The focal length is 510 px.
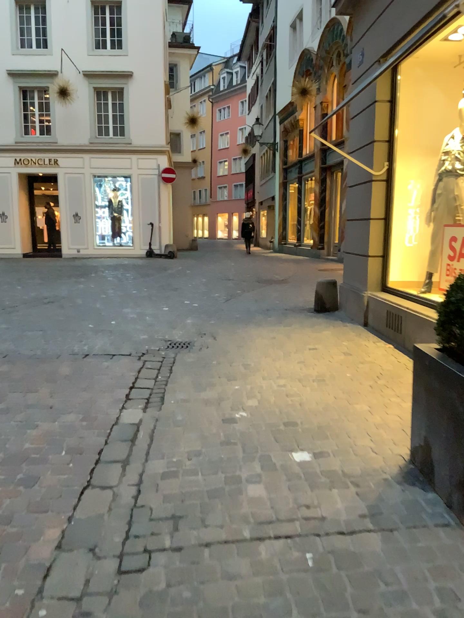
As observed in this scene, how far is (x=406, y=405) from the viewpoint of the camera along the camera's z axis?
330 centimetres

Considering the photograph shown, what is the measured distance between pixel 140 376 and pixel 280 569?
2.41m

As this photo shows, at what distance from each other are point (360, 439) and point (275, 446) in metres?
0.47

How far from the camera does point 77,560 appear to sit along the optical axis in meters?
1.89

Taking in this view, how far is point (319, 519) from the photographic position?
209cm

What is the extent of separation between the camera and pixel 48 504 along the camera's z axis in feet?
7.38

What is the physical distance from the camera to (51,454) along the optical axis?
8.88ft

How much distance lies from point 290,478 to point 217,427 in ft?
2.36

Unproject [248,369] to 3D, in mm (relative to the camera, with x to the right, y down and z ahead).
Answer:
(145, 543, 4156)

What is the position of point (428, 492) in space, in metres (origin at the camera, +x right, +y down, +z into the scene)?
(0.87, 0.84, 2.26)

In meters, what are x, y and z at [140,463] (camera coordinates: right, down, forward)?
(-0.46, 0.82, 2.62)

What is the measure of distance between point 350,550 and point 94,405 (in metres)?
2.04

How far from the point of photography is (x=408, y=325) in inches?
188

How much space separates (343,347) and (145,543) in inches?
122

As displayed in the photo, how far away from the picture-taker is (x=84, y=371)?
13.6 ft

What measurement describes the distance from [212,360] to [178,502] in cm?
223

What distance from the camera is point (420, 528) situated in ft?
6.58

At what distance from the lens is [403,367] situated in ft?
13.6
